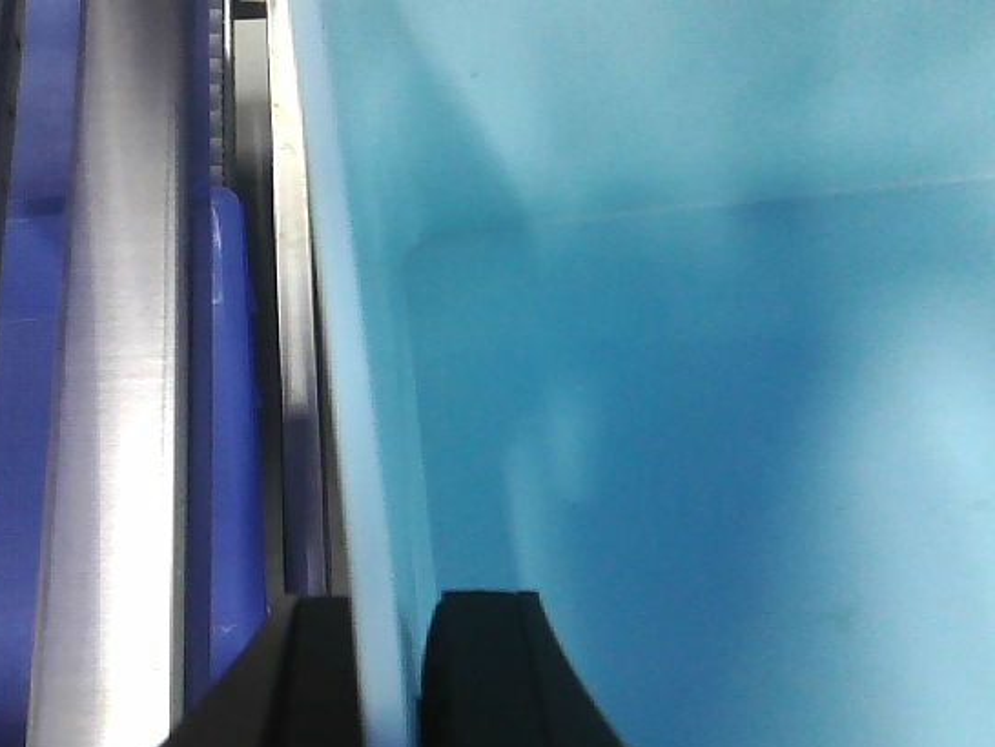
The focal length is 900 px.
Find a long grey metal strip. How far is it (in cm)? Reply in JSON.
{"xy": [106, 675], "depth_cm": 22.6}
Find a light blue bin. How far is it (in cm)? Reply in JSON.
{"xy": [656, 254], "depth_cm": 21.4}
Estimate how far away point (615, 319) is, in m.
0.210
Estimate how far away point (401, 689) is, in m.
0.082
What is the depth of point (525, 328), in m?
0.212
